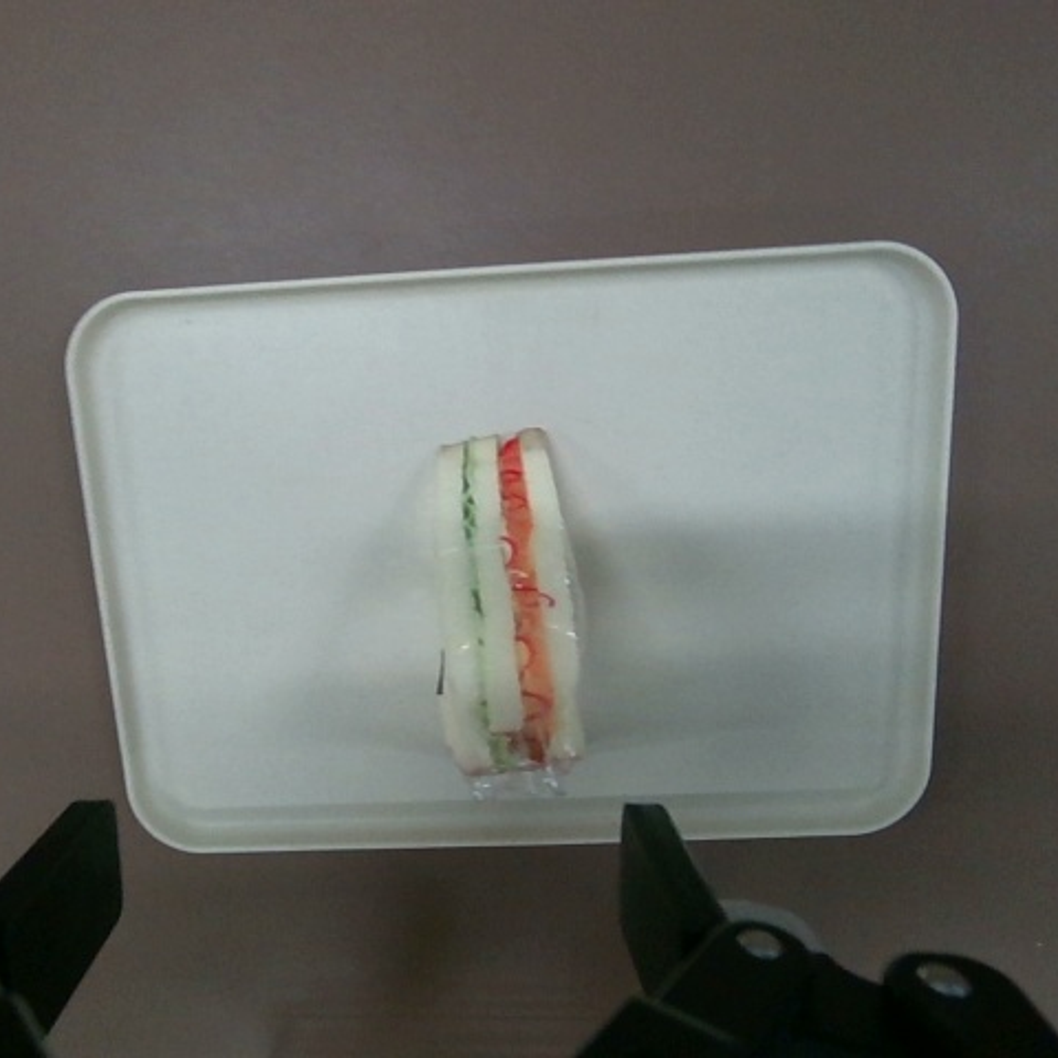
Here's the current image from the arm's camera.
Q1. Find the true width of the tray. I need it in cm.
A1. 27

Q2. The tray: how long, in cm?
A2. 38

